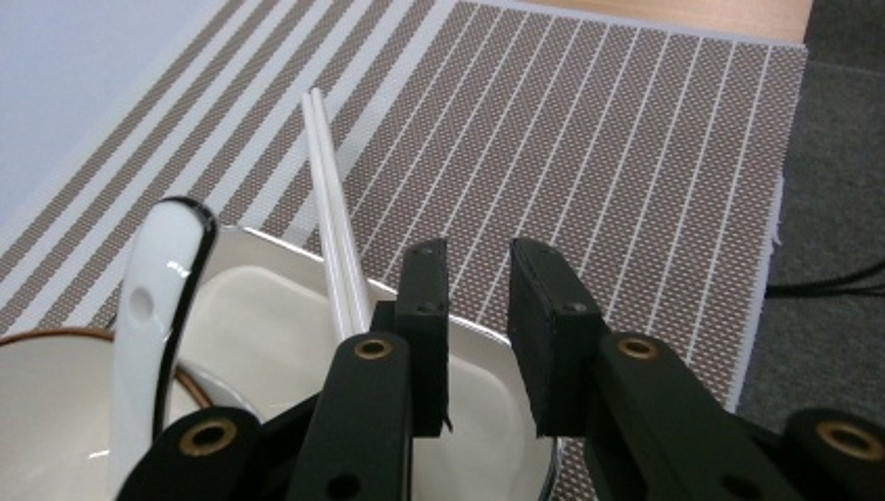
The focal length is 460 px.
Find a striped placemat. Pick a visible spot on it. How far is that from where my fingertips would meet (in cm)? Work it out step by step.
Where the fingertips would meet: at (477, 276), depth: about 11.2 cm
Striped placemat: at (581, 130), depth: about 18.1 cm
Ahead = object depth - fingertip depth = 18.1 - 11.2 = 6.9 cm
Right of the fingertips: about 4.7 cm
Down from the fingertips: about -5.4 cm
Distance = sqrt(ahead^2 + right^2 + down^2) = sqrt(6.9^2 + 4.7^2 + (-5.4)^2) = 9.9 cm
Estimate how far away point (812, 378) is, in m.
0.726
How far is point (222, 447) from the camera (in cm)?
5.5
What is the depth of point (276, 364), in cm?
15.6
